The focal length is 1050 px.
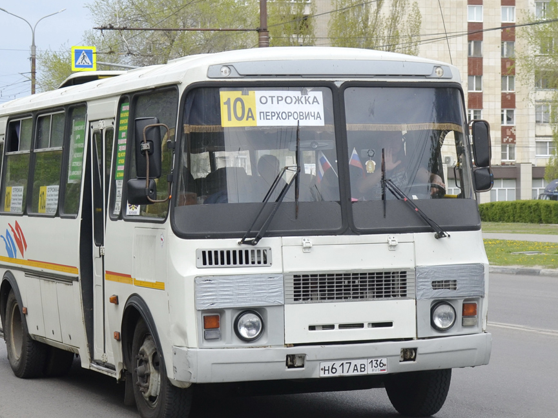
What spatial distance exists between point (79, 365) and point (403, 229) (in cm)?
544

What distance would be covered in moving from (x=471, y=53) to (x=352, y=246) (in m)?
73.5

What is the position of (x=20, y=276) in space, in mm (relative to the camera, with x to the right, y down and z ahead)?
(-2558, 669, 10366)

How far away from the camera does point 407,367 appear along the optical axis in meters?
7.03

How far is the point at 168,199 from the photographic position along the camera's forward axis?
23.1 ft

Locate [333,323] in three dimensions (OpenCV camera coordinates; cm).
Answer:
(36, 76, 693)

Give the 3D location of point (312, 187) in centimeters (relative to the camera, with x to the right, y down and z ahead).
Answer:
(23, -15, 711)

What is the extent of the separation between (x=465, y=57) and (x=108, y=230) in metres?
72.6

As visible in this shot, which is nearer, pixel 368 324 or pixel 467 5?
pixel 368 324

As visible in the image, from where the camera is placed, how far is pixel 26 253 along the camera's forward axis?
1019 cm

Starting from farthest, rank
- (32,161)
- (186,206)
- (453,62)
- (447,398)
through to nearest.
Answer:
(453,62)
(32,161)
(447,398)
(186,206)

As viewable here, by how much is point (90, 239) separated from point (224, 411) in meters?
1.83

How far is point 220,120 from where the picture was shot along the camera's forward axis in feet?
23.1

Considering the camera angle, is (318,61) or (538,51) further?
(538,51)

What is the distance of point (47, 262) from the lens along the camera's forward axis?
31.5ft

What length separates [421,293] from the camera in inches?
281

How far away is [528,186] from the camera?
7979 centimetres

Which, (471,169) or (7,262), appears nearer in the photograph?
(471,169)

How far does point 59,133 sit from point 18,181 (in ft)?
4.34

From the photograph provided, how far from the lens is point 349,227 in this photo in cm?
706

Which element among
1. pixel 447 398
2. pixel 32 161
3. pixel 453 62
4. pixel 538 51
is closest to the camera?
pixel 447 398

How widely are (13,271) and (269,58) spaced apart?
15.0 ft

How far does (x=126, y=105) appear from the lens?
8133 millimetres
